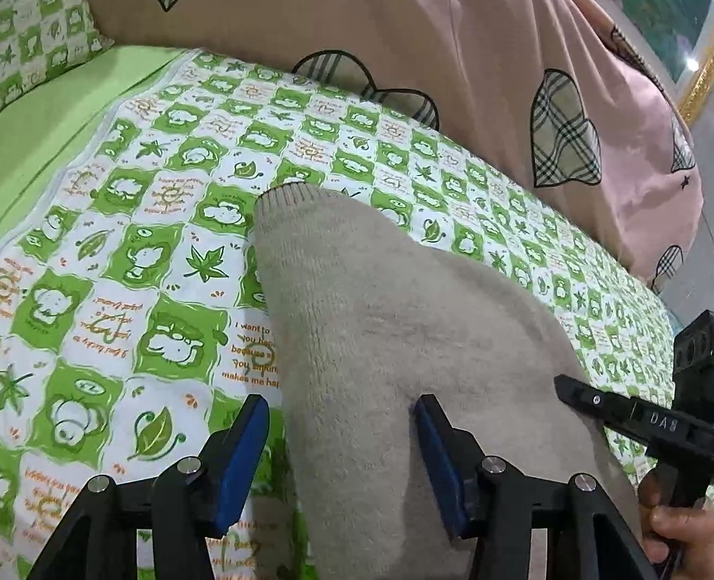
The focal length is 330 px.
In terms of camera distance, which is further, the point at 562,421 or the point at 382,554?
the point at 562,421

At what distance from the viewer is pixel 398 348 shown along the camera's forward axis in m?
0.134

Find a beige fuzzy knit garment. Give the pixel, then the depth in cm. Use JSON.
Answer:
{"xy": [390, 343], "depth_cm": 13.3}

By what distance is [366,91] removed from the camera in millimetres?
365

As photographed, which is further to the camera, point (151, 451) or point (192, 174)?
point (192, 174)

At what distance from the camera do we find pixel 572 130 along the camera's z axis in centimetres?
38.4

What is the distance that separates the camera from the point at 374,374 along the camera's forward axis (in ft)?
0.395

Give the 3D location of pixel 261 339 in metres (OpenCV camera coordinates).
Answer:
(-0.049, 0.025, 0.162)

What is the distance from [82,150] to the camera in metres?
0.170

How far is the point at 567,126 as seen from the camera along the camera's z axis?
1.252 ft

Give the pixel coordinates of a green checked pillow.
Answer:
(8,46)

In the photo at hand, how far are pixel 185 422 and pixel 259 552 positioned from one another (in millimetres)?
65

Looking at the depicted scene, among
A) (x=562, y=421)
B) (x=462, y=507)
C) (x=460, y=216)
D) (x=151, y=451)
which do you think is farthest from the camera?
(x=460, y=216)

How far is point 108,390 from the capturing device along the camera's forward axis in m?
0.109

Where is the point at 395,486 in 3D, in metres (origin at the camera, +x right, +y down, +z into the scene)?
(0.013, 0.063, 0.092)

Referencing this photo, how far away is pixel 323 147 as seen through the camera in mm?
284

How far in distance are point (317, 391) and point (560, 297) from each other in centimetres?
35.3

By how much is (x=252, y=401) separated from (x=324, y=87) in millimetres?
375

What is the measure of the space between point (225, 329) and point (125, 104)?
24.3 cm
